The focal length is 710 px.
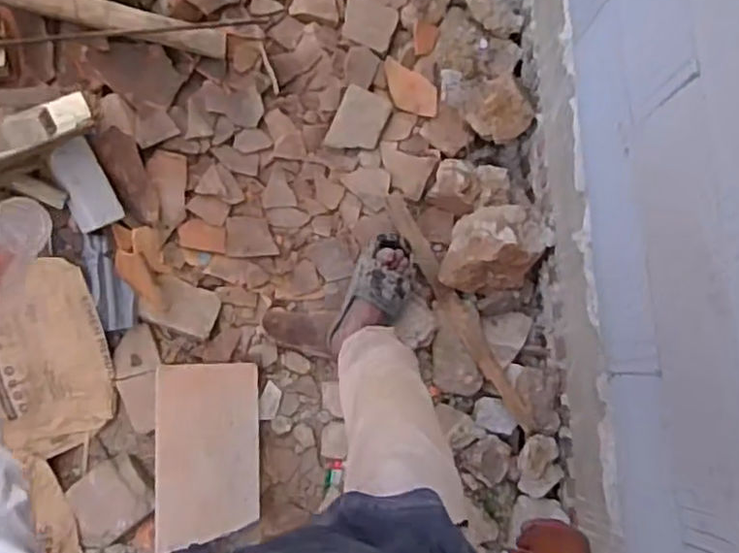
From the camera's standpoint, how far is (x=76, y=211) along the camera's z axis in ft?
4.621

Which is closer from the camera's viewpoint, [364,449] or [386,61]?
[364,449]

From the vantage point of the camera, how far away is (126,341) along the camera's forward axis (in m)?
1.483

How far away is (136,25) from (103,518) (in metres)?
0.985

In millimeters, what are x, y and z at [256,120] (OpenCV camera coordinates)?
(-248, -341, 1545)

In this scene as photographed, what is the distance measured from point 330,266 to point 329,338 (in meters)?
0.169

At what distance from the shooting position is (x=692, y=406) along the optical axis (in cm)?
93.9

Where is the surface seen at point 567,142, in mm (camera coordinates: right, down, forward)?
(384, -260, 1373)

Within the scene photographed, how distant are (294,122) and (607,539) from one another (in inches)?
41.12

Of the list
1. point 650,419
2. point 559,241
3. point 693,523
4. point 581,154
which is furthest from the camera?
point 559,241

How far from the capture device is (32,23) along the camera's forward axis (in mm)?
1430

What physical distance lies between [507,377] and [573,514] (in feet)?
0.988

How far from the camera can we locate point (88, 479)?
4.639 ft

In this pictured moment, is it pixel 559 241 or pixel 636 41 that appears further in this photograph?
pixel 559 241

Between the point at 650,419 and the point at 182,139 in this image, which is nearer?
the point at 650,419

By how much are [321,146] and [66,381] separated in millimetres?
732

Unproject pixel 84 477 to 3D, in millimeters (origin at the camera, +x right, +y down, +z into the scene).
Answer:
(-573, 405, 1412)

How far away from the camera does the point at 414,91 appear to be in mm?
1581

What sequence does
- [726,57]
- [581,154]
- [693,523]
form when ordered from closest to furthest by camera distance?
[726,57]
[693,523]
[581,154]

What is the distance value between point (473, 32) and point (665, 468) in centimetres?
105.6

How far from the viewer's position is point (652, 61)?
3.373 ft

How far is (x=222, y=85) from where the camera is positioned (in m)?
1.534

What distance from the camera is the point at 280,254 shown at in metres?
1.551
